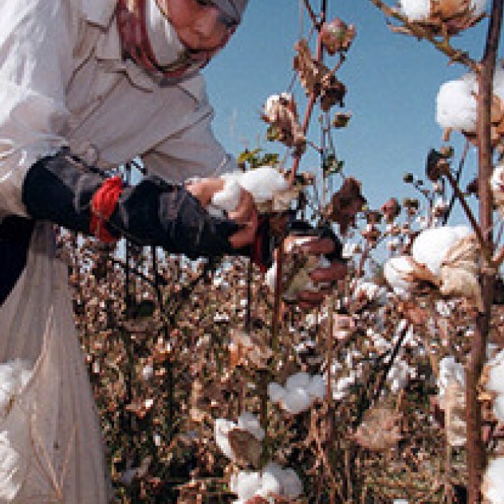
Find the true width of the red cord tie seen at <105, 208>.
0.04 m.

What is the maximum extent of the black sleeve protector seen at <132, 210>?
0.32 m.

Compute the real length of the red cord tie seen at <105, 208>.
0.09 m.

